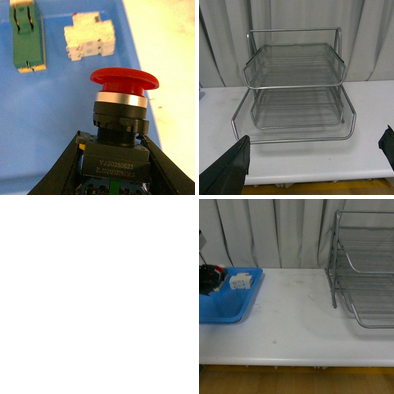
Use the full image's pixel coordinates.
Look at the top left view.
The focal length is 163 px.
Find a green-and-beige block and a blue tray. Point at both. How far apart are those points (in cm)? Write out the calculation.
Green-and-beige block: pixel (27, 36), depth ~ 24.4 cm
Blue tray: pixel (1, 134), depth ~ 22.4 cm
Gap across the image ~ 14.6 cm
Depth gap = 24.4 - 22.4 = 2.0 cm
Straight-line distance = sqrt(gap across the image**2 + depth gap**2) = sqrt(14.6**2 + 2.0**2) = 14.7 cm
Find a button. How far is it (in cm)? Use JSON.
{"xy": [120, 122], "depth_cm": 7.8}
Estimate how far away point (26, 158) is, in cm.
21.3
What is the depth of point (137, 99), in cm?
8.1
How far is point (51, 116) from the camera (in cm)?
23.2
